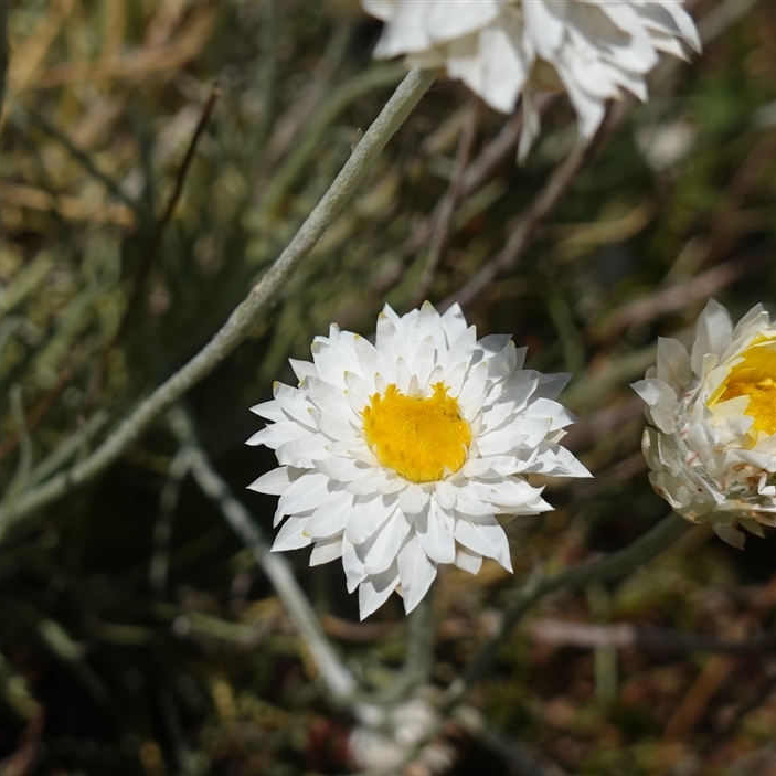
Q: How far off is the plant branch at column 265, row 561 from the white paper daisy flower at column 410, row 449? (Unit: mm)
A: Around 42 mm, point to point.
Q: How far off is the white petal at column 414, row 573 from the thin twig at column 155, row 242? (Unit: mm)
A: Around 55 mm, point to point.
Q: How far off is pixel column 219, row 673 from pixel column 306, row 454? (Unit: mm)
A: Around 79 mm, point to point.
Q: How far off is pixel column 455, row 463 from pixel column 85, row 359? (Unit: mm)
A: Around 79 mm, point to point.
Q: In this picture, how far from the camera is pixel column 455, row 463? (Unit: mm)
A: It's roughly 121 mm from the lens.
